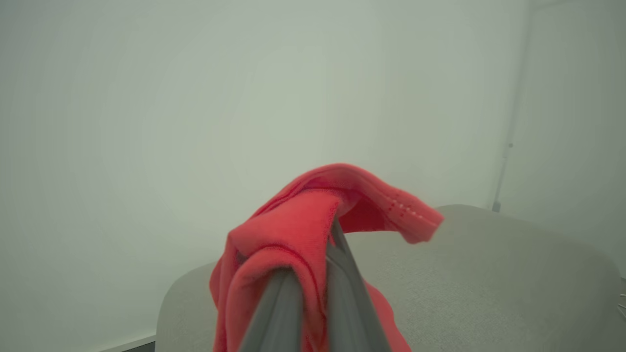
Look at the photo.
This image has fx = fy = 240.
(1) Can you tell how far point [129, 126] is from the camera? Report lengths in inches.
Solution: It's 21.7 in away.
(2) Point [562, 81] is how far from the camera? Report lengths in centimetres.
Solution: Its depth is about 75.3 cm.
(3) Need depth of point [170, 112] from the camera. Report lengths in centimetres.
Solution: Roughly 58.1 cm.
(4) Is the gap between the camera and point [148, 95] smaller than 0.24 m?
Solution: No
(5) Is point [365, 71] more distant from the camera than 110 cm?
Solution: No
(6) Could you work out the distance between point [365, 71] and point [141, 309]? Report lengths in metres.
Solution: roughly 0.991 m
